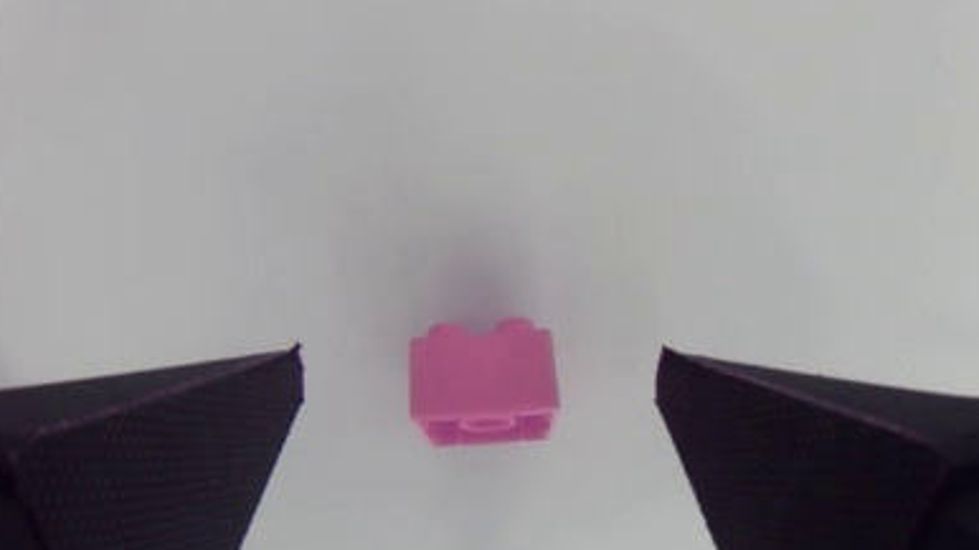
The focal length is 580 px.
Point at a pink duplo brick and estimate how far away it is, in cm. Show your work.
Position in the image: (485, 396)
Opposite edges: (412, 387), (554, 377)
Size in pixels = √((554 - 412)² + (387 - 377)²) = 142 px
True size ≈ 2.9 cm
Depth = focal length · true size / size in pixels = 580 · 2.9 / 142 = 11.8 cm
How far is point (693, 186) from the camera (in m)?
0.151
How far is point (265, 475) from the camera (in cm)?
8.7
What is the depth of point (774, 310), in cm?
15.0
